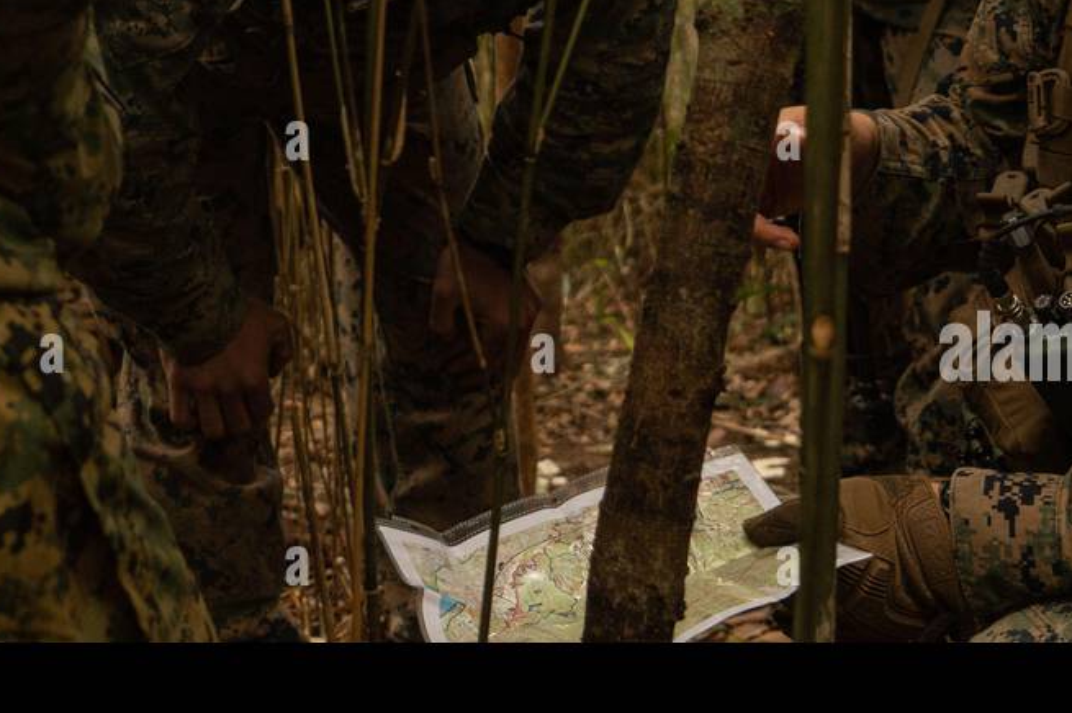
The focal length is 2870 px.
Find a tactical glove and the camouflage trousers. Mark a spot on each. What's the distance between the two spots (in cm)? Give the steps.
Tactical glove: pixel (892, 563), depth ≈ 186.6 cm
Camouflage trousers: pixel (405, 376), depth ≈ 264.1 cm
Difference in the image plane ≈ 35.5 cm
Depth difference = 264.1 − 186.6 = 77.5 cm
Straight-line distance = √(difference in the image plane² + depth difference²) = √(35.5² + 77.5²) = 85.2 cm
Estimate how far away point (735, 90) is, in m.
1.563
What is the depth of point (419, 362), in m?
2.629
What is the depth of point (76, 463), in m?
1.479
